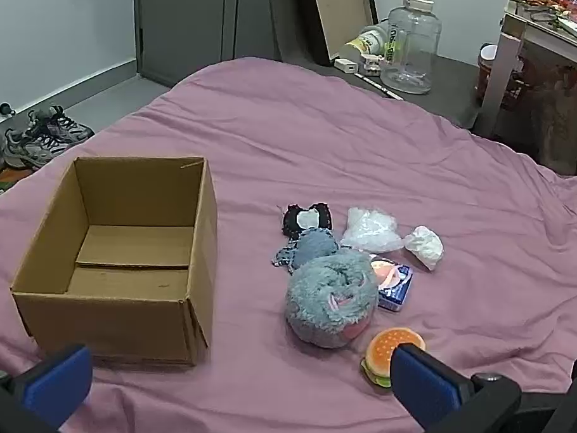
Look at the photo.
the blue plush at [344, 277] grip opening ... 84 mm
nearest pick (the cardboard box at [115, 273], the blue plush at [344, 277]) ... the blue plush
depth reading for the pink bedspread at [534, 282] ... 501 mm
